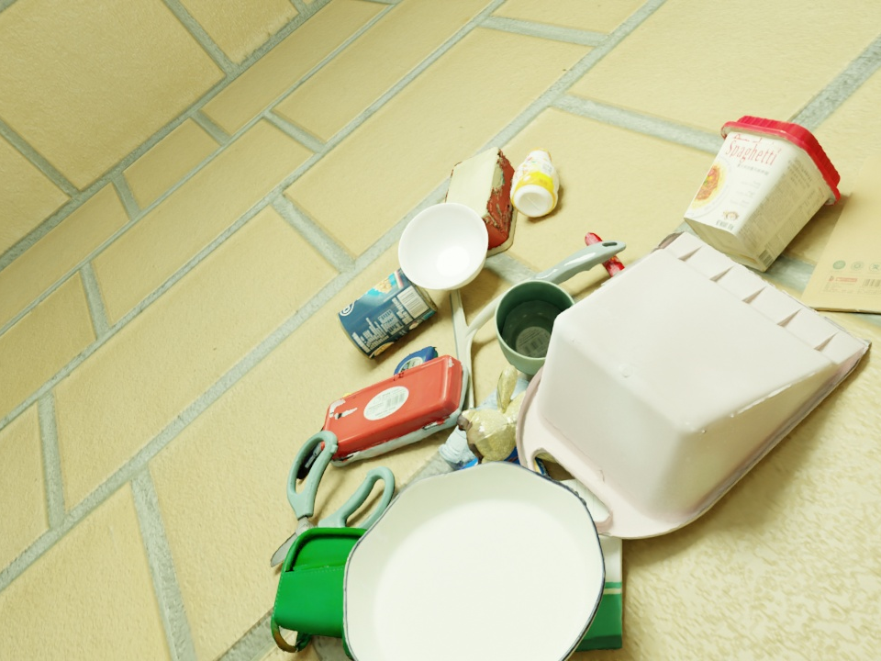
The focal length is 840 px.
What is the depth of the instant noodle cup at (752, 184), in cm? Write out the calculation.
Edges: (702, 239), (810, 132)
Actual size across the line of sight ≈ 15.6 cm
Size in pixels = √((810 - 702)² + (239 - 132)²) = 152 px
Distance from the camera = focal length × actual size / size in pixels = 840 × 15.6 / 152 = 86.2 cm
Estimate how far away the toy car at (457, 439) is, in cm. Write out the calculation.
Edges: (525, 375), (448, 465)
Actual size across the line of sight ≈ 12.4 cm
Size in pixels = √((525 - 448)² + (465 - 375)²) = 118 px
Distance from the camera = focal length × actual size / size in pixels = 840 × 12.4 / 118 = 88.3 cm
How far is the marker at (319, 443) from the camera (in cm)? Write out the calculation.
Edges: (342, 399), (294, 471)
Actual size across the line of sight ≈ 10.5 cm
Size in pixels = √((342 - 294)² + (471 - 399)²) = 87 px
Distance from the camera = focal length × actual size / size in pixels = 840 × 10.5 / 87 = 101.4 cm
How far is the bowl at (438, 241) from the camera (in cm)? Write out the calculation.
Edges: (397, 247), (488, 247)
Actual size across the line of sight ≈ 11.6 cm
Size in pixels = 488 - 397 = 91 px
Distance from the camera = focal length × actual size / size in pixels = 840 × 11.6 / 91 = 107.1 cm
